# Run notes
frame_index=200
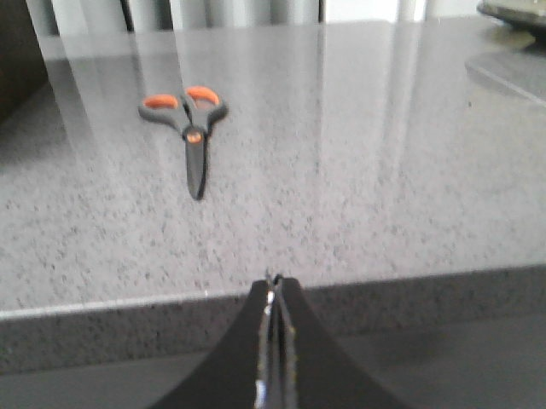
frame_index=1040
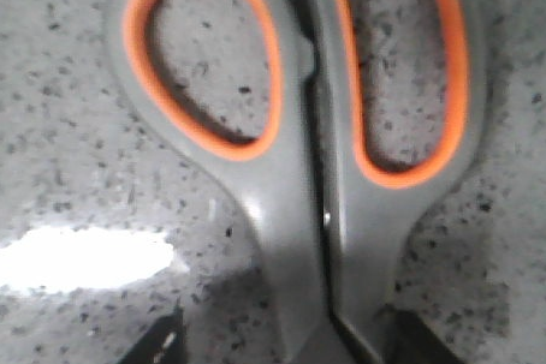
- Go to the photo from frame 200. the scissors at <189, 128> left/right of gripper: left
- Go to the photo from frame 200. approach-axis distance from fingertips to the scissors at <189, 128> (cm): 26
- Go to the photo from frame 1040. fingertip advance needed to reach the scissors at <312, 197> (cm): 2
